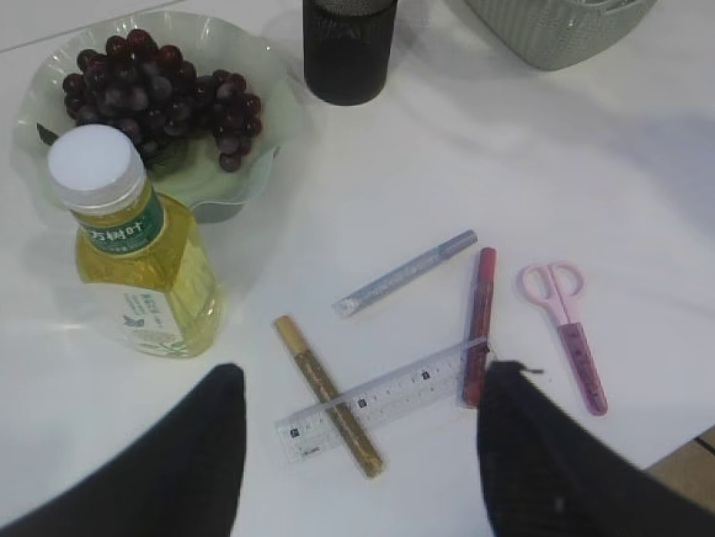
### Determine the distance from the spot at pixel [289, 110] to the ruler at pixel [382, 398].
24.0 centimetres

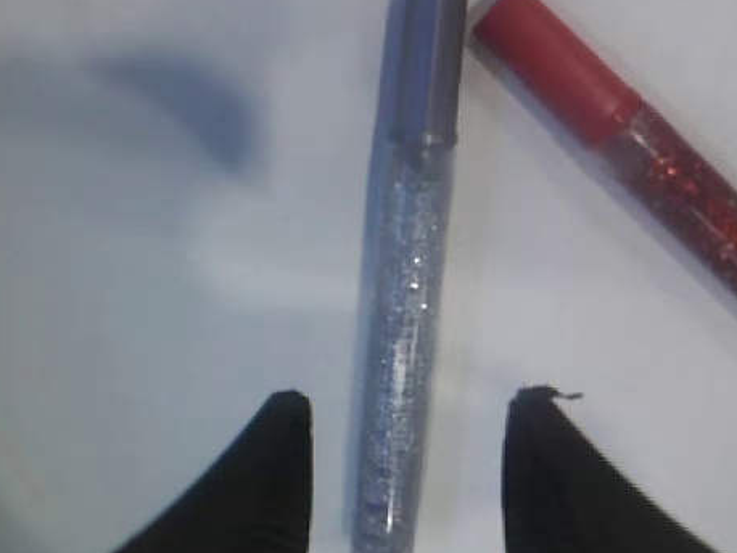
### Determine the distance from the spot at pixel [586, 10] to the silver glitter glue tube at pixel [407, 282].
6.4 centimetres

